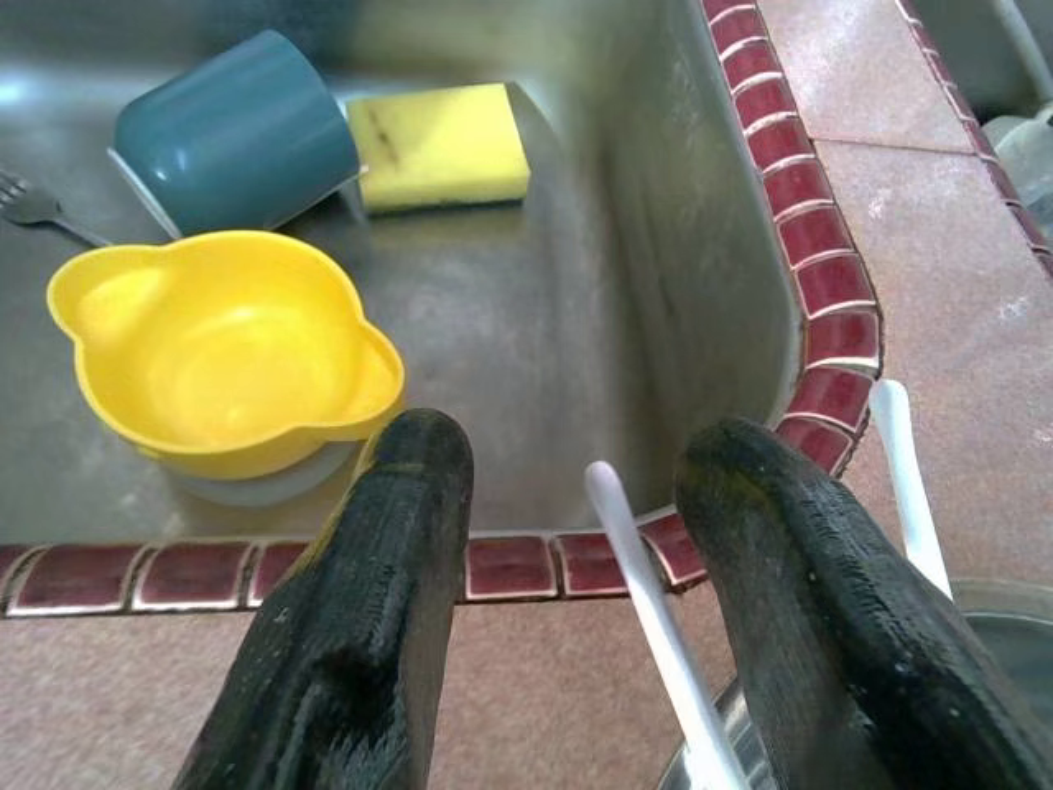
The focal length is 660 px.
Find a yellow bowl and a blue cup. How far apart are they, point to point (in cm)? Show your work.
Yellow bowl: at (227, 353), depth: about 26.6 cm
Blue cup: at (206, 148), depth: about 28.6 cm
Gap in the image plane: about 9.2 cm
Depth gap = 28.6 - 26.6 = 2.0 cm
Total distance = sqrt(gap in the image plane^2 + depth gap^2) = sqrt(9.2^2 + 2.0^2) = 9.4 cm
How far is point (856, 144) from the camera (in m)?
0.209
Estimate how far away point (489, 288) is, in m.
0.345
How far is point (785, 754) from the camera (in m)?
0.072
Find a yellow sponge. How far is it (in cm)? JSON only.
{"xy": [433, 147], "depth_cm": 35.0}
